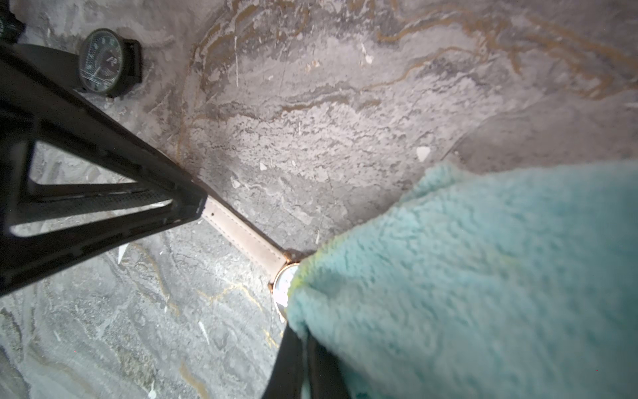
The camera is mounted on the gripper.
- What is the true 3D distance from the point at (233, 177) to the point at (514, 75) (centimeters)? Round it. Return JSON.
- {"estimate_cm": 13}
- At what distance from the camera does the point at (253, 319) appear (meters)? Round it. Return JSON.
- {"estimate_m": 0.12}
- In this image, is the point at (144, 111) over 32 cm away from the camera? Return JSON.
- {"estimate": false}
